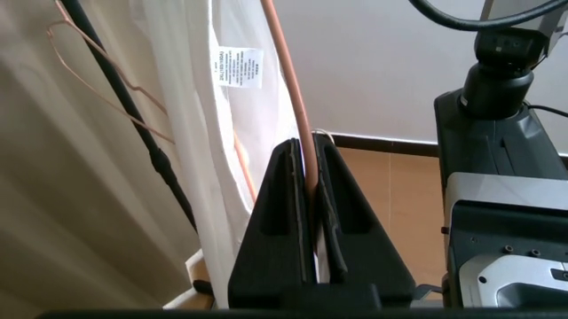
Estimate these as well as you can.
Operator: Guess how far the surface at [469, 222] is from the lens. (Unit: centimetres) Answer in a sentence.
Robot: The surface at [469, 222] sits 38.2 centimetres from the camera.
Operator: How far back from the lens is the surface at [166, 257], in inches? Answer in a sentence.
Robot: Measured from the camera, the surface at [166, 257] is 40.7 inches away.
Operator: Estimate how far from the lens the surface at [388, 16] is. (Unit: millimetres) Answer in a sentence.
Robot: Along the camera's viewing axis, the surface at [388, 16] is 1155 millimetres out.
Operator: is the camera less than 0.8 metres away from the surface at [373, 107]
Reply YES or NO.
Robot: NO
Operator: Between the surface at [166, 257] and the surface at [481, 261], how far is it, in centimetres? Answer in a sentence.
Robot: Measured in 3D, the distance from the surface at [481, 261] to the surface at [166, 257] is 98.4 centimetres.
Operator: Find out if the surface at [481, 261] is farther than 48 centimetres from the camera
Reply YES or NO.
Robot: NO
